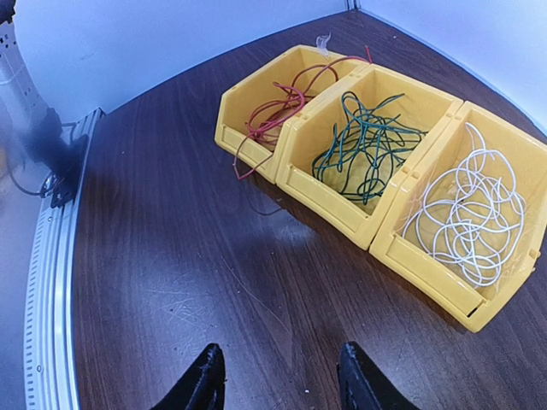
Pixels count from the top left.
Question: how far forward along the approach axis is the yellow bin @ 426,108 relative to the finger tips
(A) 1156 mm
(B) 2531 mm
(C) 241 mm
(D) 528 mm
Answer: (C)

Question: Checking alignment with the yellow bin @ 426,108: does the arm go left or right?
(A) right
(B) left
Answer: (A)

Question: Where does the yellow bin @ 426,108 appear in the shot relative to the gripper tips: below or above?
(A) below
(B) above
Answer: (B)

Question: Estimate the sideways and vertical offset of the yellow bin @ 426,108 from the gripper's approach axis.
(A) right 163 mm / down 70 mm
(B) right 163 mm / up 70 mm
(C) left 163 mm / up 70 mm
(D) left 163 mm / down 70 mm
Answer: (B)

